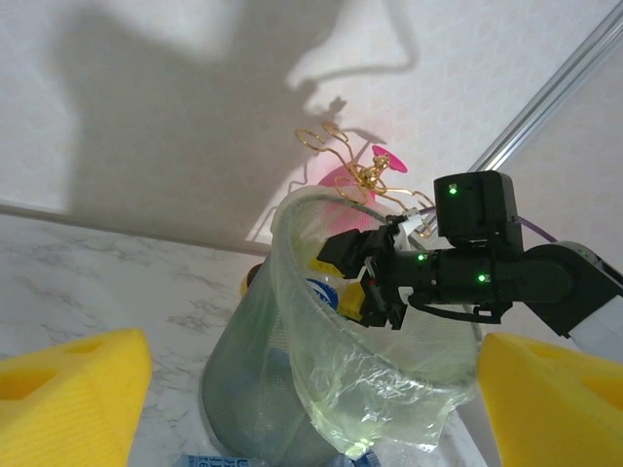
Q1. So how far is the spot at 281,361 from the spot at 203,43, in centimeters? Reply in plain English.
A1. The real-world distance between the spot at 281,361 and the spot at 203,43 is approximately 40.5 centimeters.

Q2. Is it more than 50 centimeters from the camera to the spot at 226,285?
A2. Yes

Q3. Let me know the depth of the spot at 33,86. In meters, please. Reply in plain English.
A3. The camera sees the spot at 33,86 at a depth of 0.463 meters.

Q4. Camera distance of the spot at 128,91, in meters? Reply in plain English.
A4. From the viewpoint of this photo, the spot at 128,91 is 0.502 meters away.

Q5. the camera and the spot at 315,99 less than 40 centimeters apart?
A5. No

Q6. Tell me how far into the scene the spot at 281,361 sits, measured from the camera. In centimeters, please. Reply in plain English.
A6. The spot at 281,361 appears at a camera distance of 37.9 centimeters.

